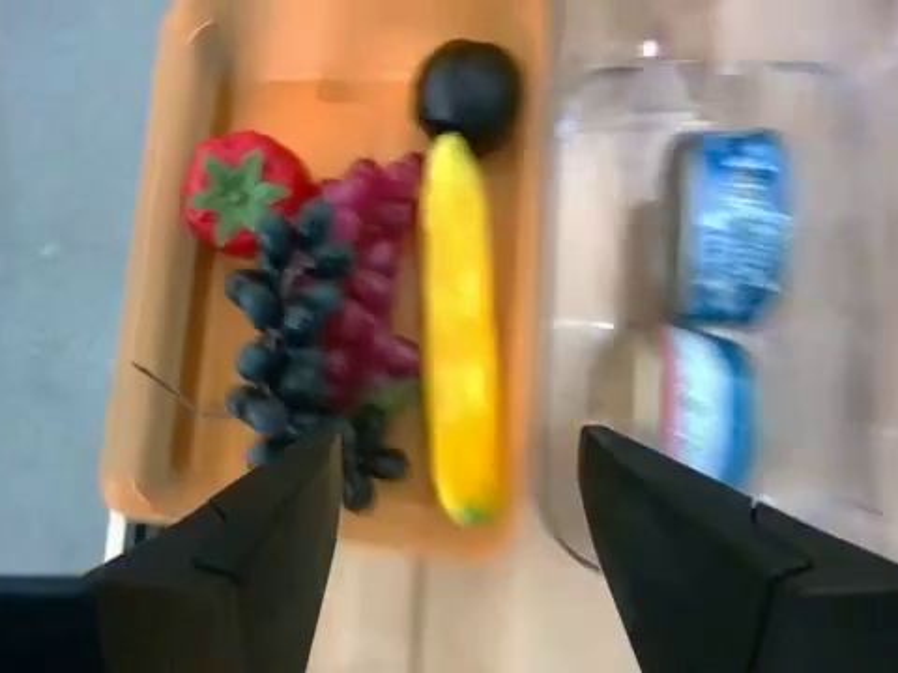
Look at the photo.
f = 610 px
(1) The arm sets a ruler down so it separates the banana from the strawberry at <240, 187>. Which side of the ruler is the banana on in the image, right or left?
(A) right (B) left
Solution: (A)
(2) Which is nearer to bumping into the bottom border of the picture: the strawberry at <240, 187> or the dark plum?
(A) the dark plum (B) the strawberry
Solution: (B)
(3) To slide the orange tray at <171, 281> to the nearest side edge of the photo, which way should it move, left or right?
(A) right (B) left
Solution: (B)
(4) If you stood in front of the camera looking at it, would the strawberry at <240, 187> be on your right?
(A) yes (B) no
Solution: (A)
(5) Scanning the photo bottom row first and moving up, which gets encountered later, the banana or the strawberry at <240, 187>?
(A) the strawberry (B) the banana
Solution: (A)
